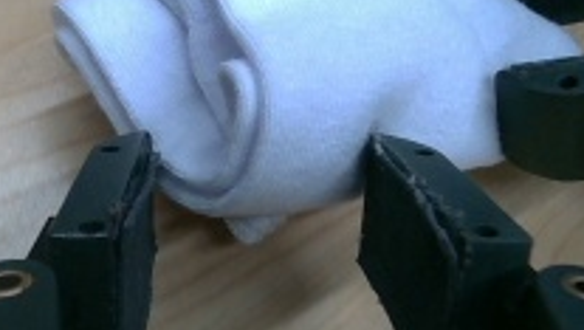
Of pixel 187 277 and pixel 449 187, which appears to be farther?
pixel 187 277

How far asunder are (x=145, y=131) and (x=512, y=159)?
5.9cm

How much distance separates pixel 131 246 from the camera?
7.3 centimetres

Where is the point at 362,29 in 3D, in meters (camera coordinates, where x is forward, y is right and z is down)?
(0.092, 0.010, -0.020)

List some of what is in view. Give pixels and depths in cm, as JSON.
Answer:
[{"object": "rolled white cloth", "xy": [292, 23], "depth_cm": 8.7}]

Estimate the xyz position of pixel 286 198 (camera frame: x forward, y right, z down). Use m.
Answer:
(0.091, -0.001, 0.005)

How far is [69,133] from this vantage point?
117 millimetres

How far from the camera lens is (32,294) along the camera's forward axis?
0.199 ft

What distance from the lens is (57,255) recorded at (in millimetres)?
66

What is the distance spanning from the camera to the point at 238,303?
113 mm

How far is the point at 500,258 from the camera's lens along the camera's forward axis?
0.231 ft

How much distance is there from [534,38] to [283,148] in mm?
69

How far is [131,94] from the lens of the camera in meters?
0.090

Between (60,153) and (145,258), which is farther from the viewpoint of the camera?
(60,153)

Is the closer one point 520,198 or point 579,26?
point 520,198

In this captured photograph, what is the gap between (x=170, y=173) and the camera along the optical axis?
0.092 metres
